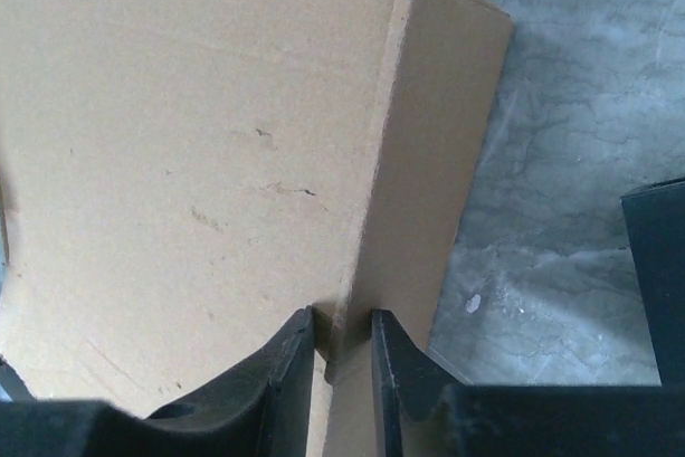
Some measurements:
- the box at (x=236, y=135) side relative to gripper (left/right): Left
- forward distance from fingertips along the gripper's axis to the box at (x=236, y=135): 0.046 metres
